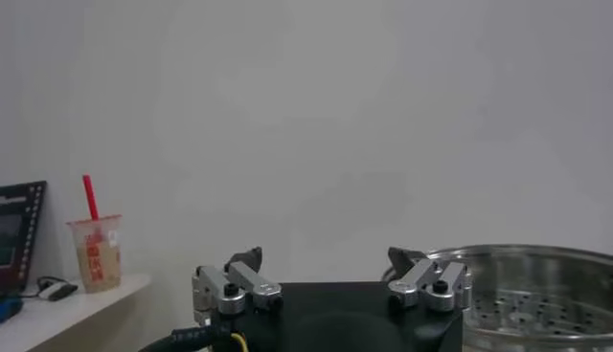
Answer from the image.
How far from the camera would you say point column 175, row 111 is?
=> Approximately 27.8 inches.
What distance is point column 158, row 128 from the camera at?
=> The depth is 28.0 inches.
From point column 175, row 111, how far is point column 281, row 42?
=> About 11.0 inches, straight-line.
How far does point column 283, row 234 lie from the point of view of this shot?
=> Approximately 27.4 inches.
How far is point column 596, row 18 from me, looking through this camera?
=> 24.5 inches or so.
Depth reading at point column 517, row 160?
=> Around 25.5 inches.
